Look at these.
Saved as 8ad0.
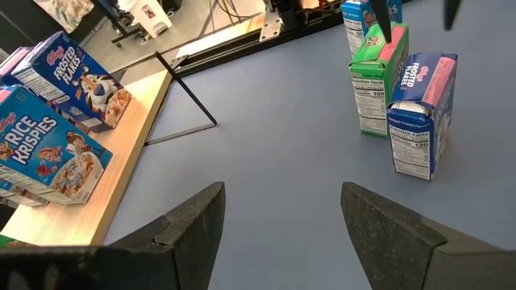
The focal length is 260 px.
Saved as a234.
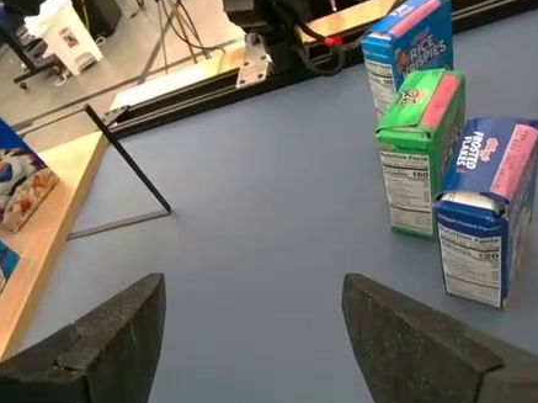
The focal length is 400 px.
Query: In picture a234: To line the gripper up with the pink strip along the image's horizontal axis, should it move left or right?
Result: right
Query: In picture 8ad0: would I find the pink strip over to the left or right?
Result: right
